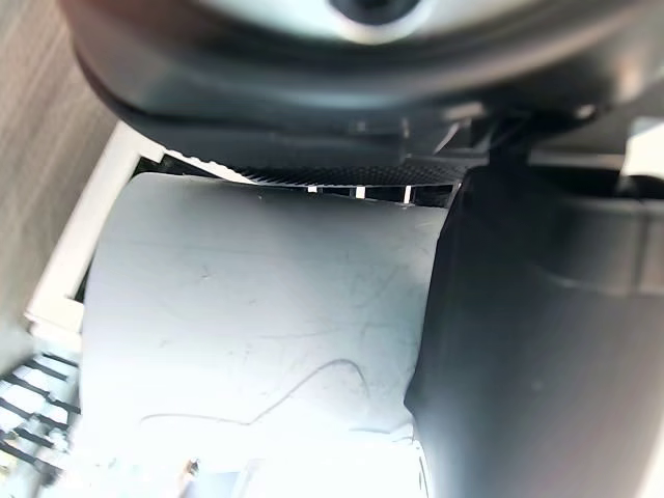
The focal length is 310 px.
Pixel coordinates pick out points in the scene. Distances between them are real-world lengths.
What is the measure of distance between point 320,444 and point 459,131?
2.60 inches

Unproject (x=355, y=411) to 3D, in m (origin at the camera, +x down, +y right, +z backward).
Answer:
(0.031, 0.002, -0.064)

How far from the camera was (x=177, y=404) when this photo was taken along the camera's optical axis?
0.06 metres

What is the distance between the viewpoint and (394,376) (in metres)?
0.07

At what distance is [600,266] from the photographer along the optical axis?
3.9cm

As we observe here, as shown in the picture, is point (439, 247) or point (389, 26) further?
point (439, 247)

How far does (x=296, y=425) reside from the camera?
0.06 meters

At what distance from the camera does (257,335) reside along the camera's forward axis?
0.204ft

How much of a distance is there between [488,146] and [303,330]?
0.05m

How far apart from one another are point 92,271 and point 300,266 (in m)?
0.04

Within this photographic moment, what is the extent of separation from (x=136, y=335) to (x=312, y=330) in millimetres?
35

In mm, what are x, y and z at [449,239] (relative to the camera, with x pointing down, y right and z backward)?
(-5, 19, -57)

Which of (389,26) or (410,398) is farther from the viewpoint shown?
(410,398)

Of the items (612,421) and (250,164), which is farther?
(250,164)

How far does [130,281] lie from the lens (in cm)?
6.2

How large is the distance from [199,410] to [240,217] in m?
0.04

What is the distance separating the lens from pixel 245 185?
0.247ft

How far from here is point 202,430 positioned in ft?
0.21

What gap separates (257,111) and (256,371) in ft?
0.16

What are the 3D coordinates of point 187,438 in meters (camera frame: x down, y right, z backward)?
(0.036, -0.033, -0.065)

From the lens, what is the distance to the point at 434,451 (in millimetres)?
61
